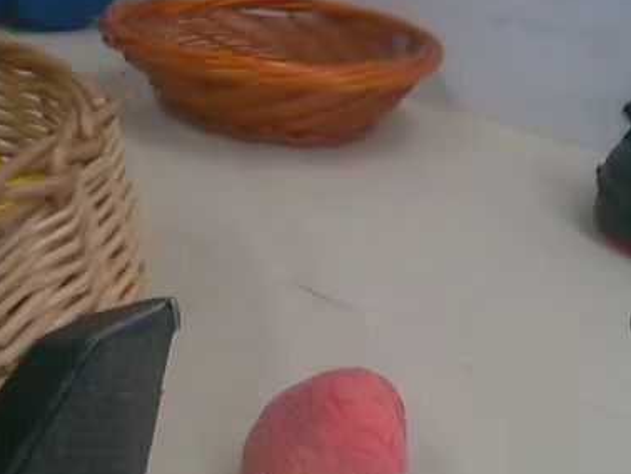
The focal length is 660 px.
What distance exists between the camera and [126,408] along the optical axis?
3.22 inches

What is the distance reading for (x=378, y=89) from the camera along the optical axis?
45.6 centimetres

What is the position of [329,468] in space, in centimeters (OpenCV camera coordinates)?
(0.4, 6.8, 18.8)

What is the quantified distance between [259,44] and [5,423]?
0.617 m

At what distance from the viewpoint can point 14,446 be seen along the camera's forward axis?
0.059 m

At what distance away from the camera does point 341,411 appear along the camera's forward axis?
194mm

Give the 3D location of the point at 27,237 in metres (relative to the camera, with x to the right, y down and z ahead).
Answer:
(-0.083, 0.001, 0.195)

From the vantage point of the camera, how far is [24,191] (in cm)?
19.0

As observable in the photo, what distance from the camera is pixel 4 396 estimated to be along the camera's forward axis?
0.218ft

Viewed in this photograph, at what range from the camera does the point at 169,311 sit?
10.1cm

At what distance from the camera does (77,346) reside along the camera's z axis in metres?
0.073

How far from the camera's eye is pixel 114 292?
0.244 m

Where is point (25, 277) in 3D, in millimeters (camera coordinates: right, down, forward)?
(-84, 12, 196)

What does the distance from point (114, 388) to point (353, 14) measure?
595 millimetres
